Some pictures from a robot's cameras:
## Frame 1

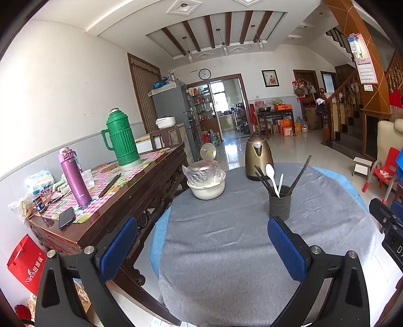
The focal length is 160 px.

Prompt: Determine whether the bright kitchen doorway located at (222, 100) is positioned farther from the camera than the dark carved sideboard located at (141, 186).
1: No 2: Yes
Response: 2

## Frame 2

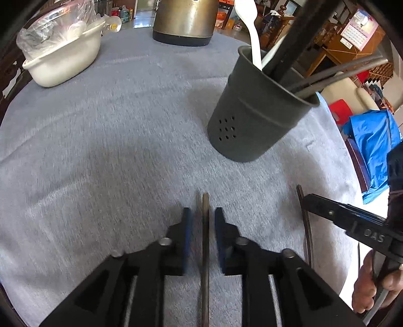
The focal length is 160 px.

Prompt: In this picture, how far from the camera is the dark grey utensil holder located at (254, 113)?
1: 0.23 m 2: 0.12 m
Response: 2

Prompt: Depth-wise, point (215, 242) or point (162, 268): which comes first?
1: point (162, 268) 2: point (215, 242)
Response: 1

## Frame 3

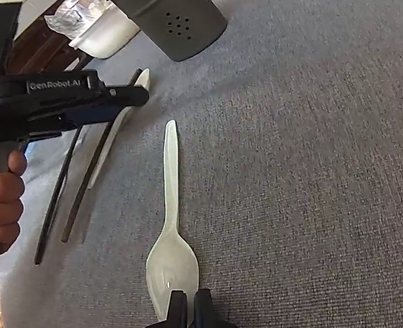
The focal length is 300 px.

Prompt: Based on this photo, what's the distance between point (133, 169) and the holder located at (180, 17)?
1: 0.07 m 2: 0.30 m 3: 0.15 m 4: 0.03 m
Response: 3

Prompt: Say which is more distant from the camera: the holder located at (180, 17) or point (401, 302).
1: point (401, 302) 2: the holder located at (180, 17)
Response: 2

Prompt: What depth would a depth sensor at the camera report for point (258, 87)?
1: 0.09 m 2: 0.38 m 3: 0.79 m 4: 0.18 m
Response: 4

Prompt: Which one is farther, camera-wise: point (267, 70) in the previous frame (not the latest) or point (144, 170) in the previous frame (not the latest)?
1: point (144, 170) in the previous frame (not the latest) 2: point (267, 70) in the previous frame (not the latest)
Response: 1

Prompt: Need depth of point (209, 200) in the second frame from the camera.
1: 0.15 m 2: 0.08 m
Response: 1

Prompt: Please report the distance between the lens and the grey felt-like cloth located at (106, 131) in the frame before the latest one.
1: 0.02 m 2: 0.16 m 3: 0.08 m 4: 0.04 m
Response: 2

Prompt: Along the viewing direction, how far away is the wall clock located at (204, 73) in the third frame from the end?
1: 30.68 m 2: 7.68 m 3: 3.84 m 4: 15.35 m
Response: 3

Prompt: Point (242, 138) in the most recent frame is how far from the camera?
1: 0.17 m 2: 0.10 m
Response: 1

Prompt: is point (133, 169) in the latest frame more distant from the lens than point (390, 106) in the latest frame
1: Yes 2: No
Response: 1

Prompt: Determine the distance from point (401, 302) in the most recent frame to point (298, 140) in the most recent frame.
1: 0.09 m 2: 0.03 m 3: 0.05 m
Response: 1

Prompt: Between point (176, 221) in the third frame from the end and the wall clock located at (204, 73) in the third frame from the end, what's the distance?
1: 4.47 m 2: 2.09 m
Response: 1

